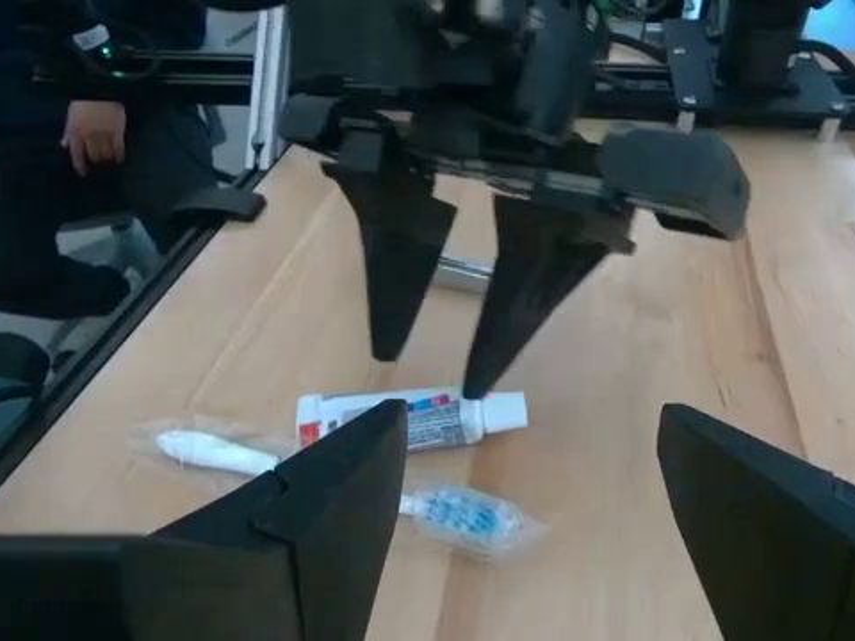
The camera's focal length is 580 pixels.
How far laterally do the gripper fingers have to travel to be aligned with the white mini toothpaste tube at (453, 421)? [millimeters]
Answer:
26 to the left
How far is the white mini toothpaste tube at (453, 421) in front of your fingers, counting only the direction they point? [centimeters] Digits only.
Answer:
11.4
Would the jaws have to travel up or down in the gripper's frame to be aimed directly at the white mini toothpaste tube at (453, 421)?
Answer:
down
